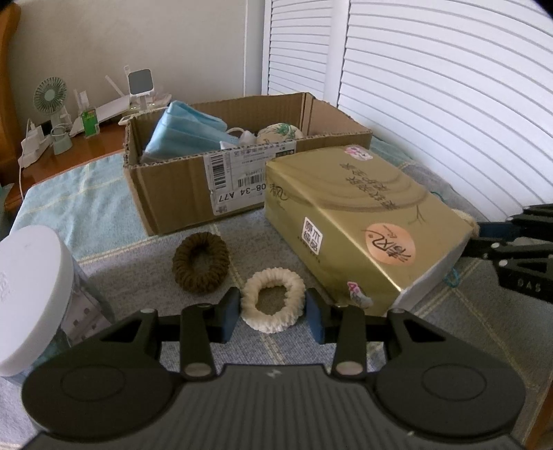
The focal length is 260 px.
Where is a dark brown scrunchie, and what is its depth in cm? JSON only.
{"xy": [198, 283], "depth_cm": 16.2}
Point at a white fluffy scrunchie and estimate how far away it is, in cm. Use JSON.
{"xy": [285, 317], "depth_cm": 14.4}
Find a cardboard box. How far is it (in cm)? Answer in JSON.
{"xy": [377, 239], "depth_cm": 12.6}
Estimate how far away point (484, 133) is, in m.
0.228
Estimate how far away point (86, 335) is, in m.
0.120
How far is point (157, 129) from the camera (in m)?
0.173
